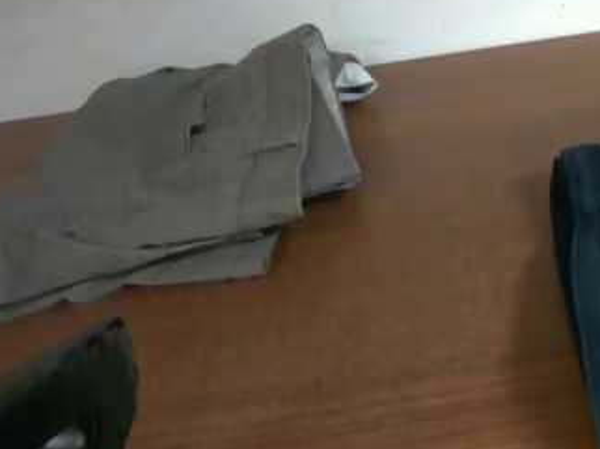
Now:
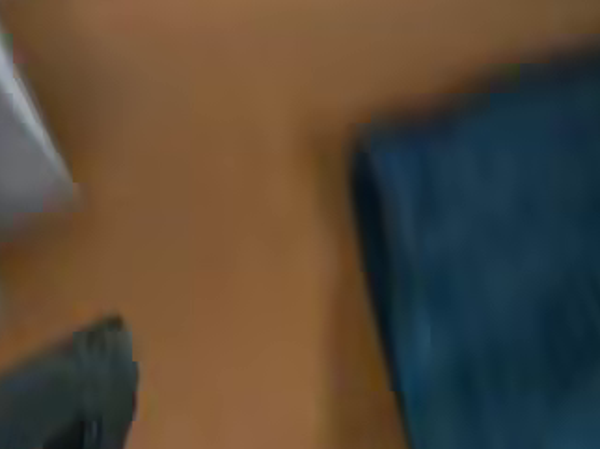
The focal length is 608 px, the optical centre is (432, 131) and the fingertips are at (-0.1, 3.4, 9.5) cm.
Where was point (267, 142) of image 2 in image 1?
[490, 181]
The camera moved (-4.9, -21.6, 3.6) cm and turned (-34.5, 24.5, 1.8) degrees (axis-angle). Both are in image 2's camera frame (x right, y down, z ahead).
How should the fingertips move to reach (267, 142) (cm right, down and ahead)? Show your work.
Match in image 1: (490, 181)
Lens distortion: small
With the camera's turn undone = (490, 181) rotated by (34.5, -24.5, -1.8) degrees = (196, -231)
Shift in y = -231 - 142 = -373 px
Pixels from centre = -231 - 131 = -362 px
Depth = (focal length * move down - pixels from centre * move ahead) / shift = (608 * (-21.6) - (-362) * 3.6) / (-373) = (-13132.8 - (-1303.2)) / (-373) = -11829.6 / (-373) = 31.7 cm
Right of the camera = (x - centre x) * depth / focal length = (267 - 432) * 31.7 / 608 = -8.6 cm
Down from the camera = (y - centre y) * depth / focal length = (142 - 131) * 31.7 / 608 = 0.6 cm
Offset = (right, down, depth) - fingertips = (-8.6, 0.6, 31.7) - (-0.1, 3.4, 9.5) = (-8.5, -2.8, 22.2) cm
Between the fingers? no
